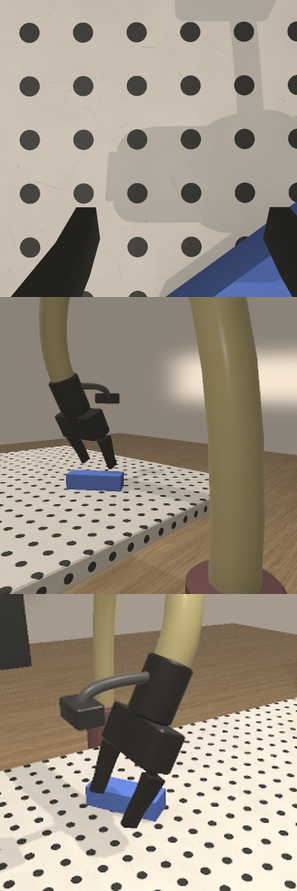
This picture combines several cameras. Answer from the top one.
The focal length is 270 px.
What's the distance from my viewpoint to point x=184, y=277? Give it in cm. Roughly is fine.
17

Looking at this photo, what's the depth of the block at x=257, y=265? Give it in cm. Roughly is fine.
13

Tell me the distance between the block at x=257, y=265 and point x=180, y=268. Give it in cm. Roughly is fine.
5

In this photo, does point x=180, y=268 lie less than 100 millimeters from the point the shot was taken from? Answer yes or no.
no

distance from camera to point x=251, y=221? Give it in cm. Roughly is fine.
17

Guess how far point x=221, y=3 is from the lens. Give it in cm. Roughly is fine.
17

